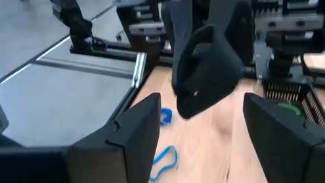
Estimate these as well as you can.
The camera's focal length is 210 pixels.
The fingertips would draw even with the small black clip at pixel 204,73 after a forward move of 18 millimeters.
